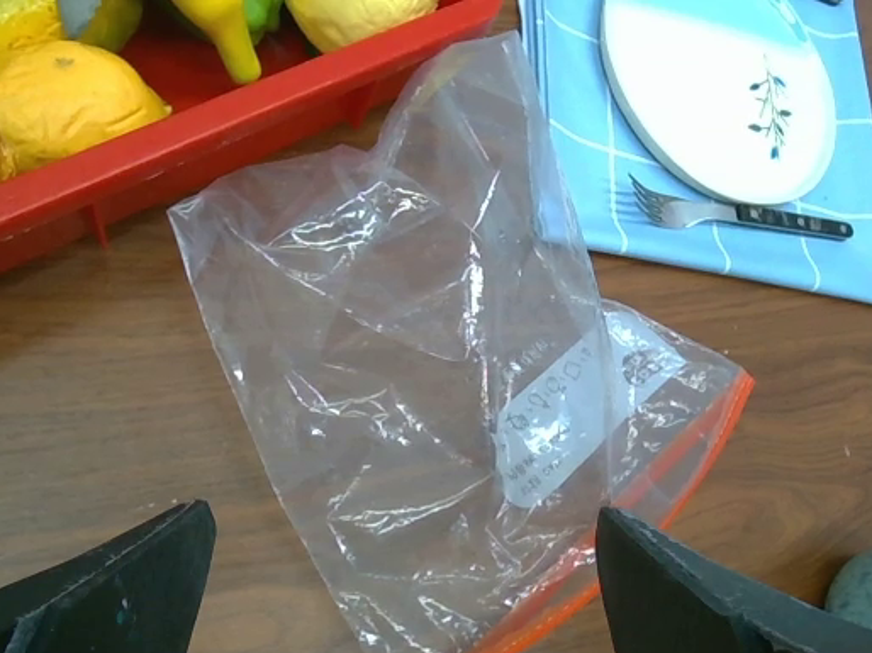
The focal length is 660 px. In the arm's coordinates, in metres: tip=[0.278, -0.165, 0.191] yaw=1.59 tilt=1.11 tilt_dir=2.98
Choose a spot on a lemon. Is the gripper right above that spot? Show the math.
Lemon: pixel (323, 29)
Spot straight below the gripper: (287, 549)
Gap right in the image ≈ -0.006 m (measured parallel to the ground, though from here the point appears right of the landing spot)
Gap up in the image ≈ 0.232 m
Image right, in the arm's axes = (cos(yaw), sin(yaw)) = (cos(1.59), sin(1.59)) = (-0.019, 1.000)
Image up, in the arm's axes = (-sin(yaw), cos(yaw)) = (-1.000, -0.019)
Move = gap right × image right + gap up × image up = -0.006 × (-0.019, 1.000) + 0.232 × (-1.000, -0.019) = (-0.232, -0.010) m
New position = tip + move = (0.278, -0.165) + (-0.232, -0.010) = (0.046, -0.175) m
Length of the move = √((-0.232)² + (-0.010)²) = 0.232 m
Lined up (within 0.02 m)? 0.232 ≥ 0.02, so no
